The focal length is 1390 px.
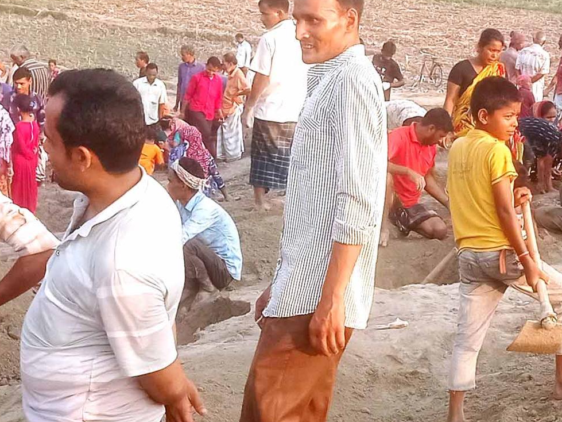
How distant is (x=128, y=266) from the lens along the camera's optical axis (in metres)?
3.13

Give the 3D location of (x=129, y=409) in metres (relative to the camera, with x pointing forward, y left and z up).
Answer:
(3.25, 0.35, -0.46)

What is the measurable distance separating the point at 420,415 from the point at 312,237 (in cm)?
275

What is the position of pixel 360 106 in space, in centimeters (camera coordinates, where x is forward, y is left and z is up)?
(384, -22, 29)

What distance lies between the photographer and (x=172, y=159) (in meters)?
11.7

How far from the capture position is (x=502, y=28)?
29608 millimetres

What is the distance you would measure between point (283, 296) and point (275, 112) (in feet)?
21.3

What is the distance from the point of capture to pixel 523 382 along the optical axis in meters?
6.52

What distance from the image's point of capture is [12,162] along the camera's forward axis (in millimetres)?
11501

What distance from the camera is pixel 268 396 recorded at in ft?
12.9

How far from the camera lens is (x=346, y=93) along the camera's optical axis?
3.85m

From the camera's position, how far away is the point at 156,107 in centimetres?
1344

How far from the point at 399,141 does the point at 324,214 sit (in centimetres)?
582

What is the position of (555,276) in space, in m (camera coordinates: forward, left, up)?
(5.89, -1.18, -0.28)

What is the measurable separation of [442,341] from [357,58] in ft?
11.4

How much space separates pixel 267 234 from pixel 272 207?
976 mm

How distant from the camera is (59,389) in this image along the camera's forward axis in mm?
3217
